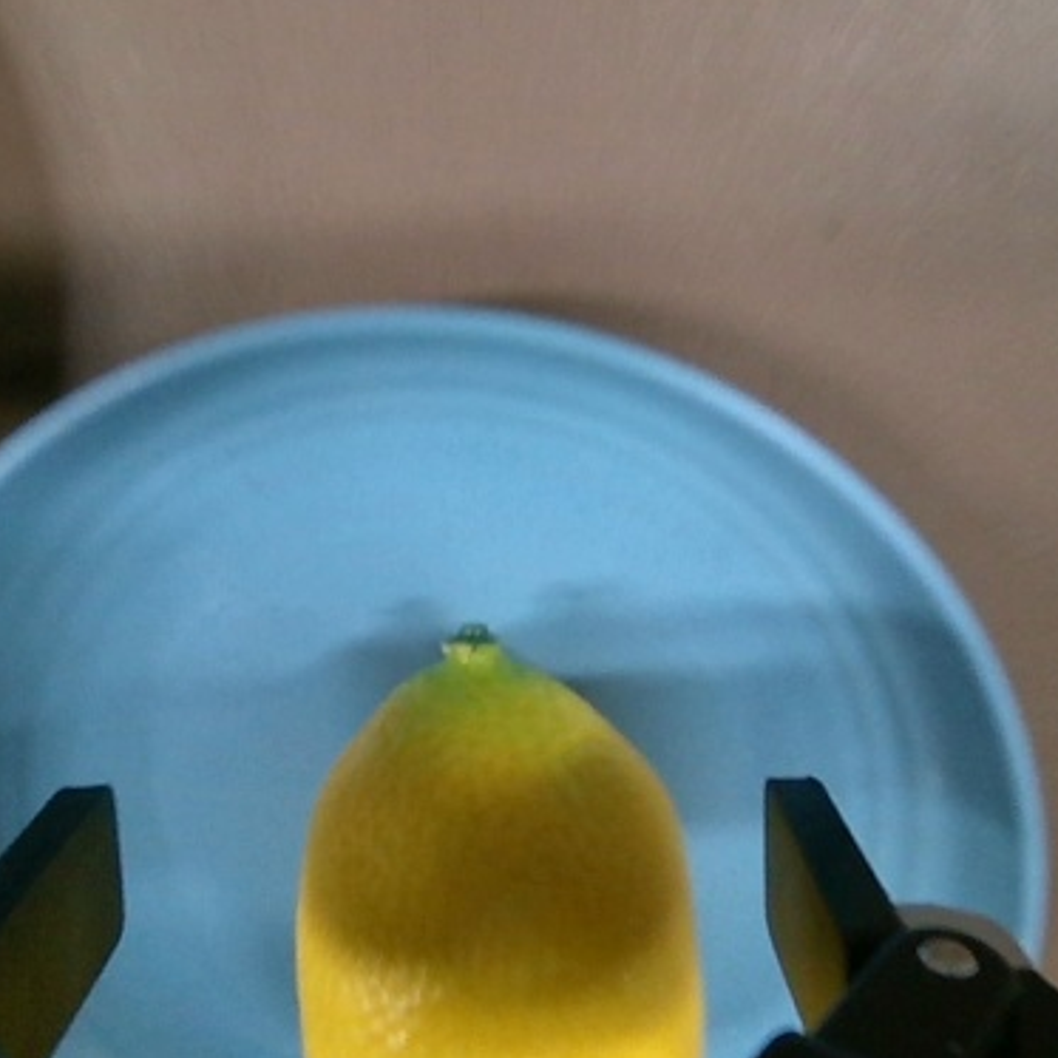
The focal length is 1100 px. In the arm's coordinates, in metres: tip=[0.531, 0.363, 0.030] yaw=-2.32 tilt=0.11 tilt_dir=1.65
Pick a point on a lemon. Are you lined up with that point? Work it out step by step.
Lemon: at (494, 903)
Going straight down, the gripper lands at: (445, 795)
Error right in the picture ≈ 0.011 m
Error up in the picture ≈ -0.001 m
Picture right, in the arm's axes = (cos(yaw), sin(yaw)) = (cos(-2.32), sin(-2.32)) = (-0.681, -0.732)
Picture up, in the arm's axes = (-sin(yaw), cos(yaw)) = (0.732, -0.681)
Move = error right × picture right + error up × picture up = 0.011 × (-0.681, -0.732) + (-0.001) × (0.732, -0.681) = (-0.008, -0.007) m
Target = tip + move = (0.531, 0.363) + (-0.008, -0.007) = (0.523, 0.356) m
Length of the move = √((-0.008)² + (-0.007)²) = 0.011 m
Lined up (within 0.02 m)? 0.011 < 0.02, so yes
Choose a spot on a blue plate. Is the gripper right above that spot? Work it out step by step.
Blue plate: at (180, 588)
Going straight down, the gripper lands at: (445, 795)
Error right in the picture ≈ -0.049 m
Error up in the picture ≈ 0.021 m
Picture right, in the arm's axes = (cos(yaw), sin(yaw)) = (cos(-2.32), sin(-2.32)) = (-0.681, -0.732)
Picture up, in the arm's axes = (-sin(yaw), cos(yaw)) = (0.732, -0.681)
Move = error right × picture right + error up × picture up = -0.049 × (-0.681, -0.732) + 0.021 × (0.732, -0.681) = (0.049, 0.022) m
Target = tip + move = (0.531, 0.363) + (0.049, 0.022) = (0.580, 0.385) m
Length of the move = √(0.049² + 0.022²) = 0.054 m
Lined up (within 0.02 m)? 0.054 ≥ 0.02, so no
